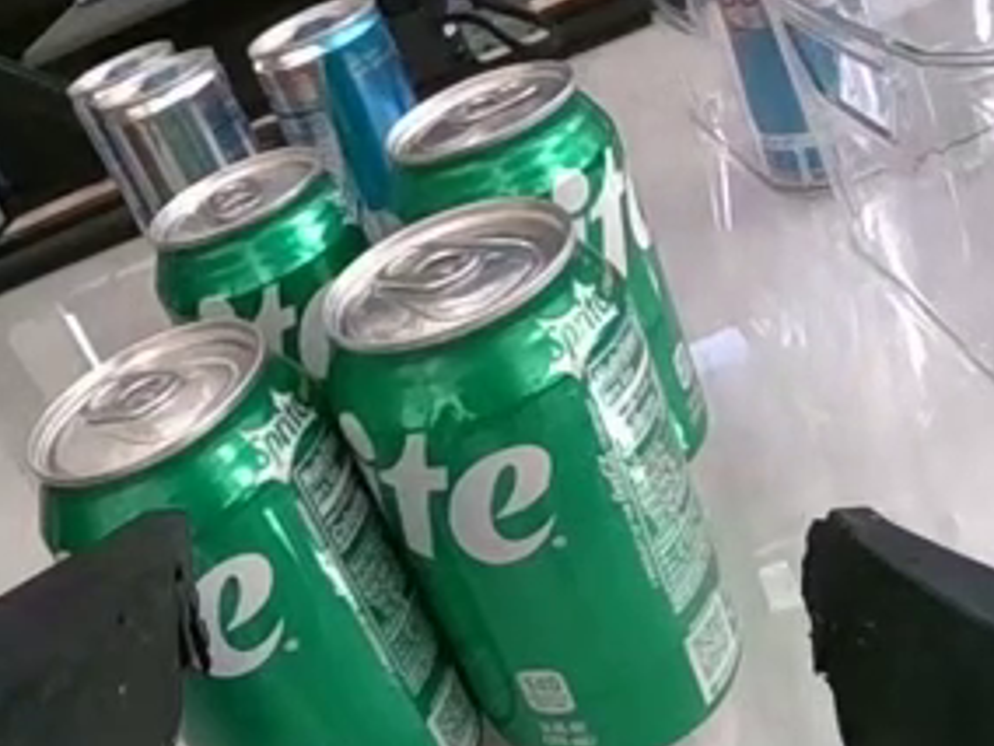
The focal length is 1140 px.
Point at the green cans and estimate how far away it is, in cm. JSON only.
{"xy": [453, 499], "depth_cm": 21.9}
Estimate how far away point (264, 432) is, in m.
0.217
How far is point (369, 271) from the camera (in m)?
0.237
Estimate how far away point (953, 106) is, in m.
0.280
